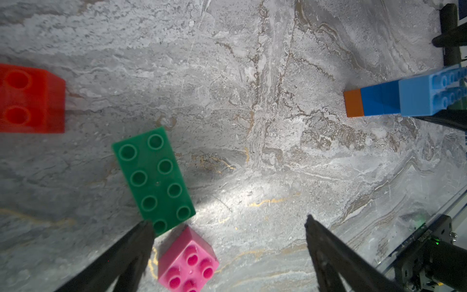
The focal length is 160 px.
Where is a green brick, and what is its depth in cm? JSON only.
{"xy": [145, 155], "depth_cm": 10.3}
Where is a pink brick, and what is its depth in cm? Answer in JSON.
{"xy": [188, 264], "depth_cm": 11.4}
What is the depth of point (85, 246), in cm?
10.8
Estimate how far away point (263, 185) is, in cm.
16.2
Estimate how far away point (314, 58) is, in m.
0.186
